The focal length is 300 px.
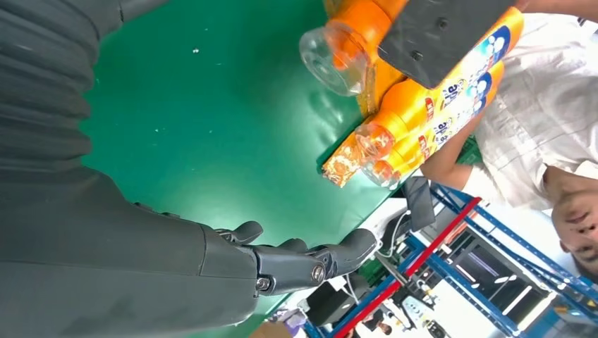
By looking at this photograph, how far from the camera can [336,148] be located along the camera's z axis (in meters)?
0.52

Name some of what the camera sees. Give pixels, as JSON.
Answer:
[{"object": "clear cap", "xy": [331, 49]}]

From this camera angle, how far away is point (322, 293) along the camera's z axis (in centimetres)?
100.4
